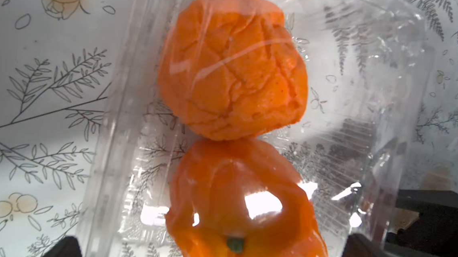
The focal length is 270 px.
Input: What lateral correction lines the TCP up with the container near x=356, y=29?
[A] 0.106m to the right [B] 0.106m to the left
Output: A
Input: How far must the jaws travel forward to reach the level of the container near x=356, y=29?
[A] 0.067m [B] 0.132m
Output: B
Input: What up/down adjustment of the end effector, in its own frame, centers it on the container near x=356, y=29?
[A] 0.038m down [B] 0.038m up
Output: B
